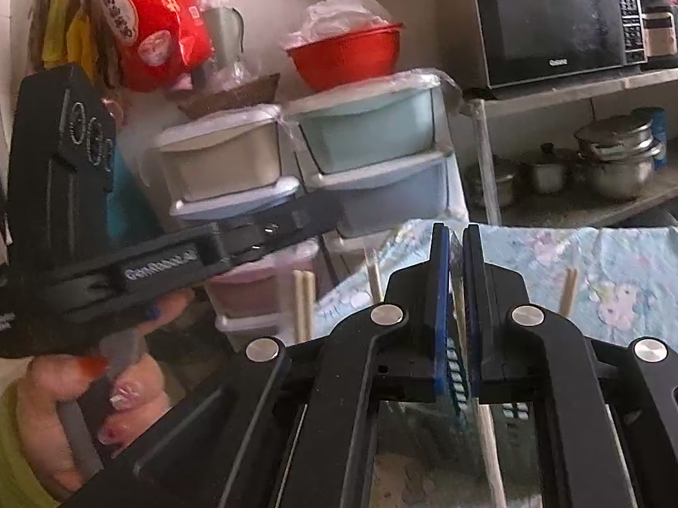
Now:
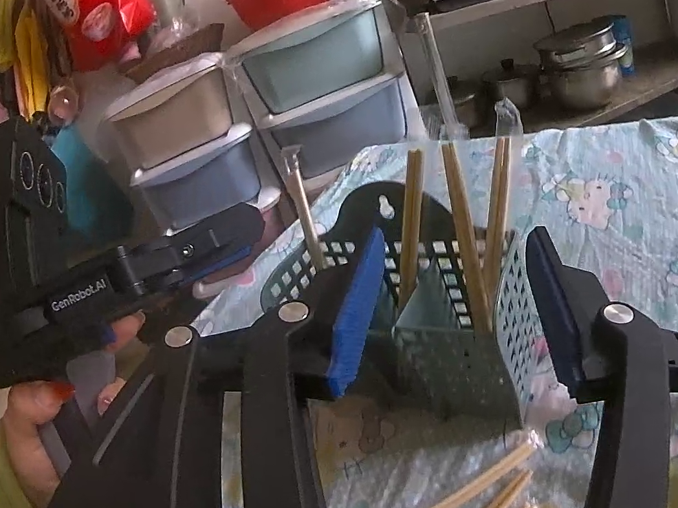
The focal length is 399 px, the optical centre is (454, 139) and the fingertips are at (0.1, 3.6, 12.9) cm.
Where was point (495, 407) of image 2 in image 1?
[525, 475]
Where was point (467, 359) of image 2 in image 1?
[510, 430]
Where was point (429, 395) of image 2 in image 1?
[472, 459]
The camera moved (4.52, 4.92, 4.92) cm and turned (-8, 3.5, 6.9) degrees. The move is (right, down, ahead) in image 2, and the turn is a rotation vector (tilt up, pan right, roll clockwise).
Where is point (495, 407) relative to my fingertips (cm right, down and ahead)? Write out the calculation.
Same point in image 1: (525, 475)
Lens distortion: too large to triangulate
Depth: about 21.6 cm
Right of the camera: about 2.7 cm
Down from the camera: about 17.5 cm
Offset = (right, down, depth) - fingertips = (2.7, 17.5, 21.6) - (0.1, 3.6, 12.9) = (2.6, 13.9, 8.7) cm
Would closing now pinch that exact spot? no
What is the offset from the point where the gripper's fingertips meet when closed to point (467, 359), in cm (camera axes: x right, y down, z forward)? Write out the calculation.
Same point in image 1: (510, 430)
Lens distortion: too large to triangulate
Depth: about 19.7 cm
Right of the camera: about 0.7 cm
Down from the camera: about 12.3 cm
Offset = (right, down, depth) - fingertips = (0.7, 12.3, 19.7) - (0.1, 3.6, 12.9) = (0.6, 8.7, 6.8) cm
Would closing now pinch that exact spot? no
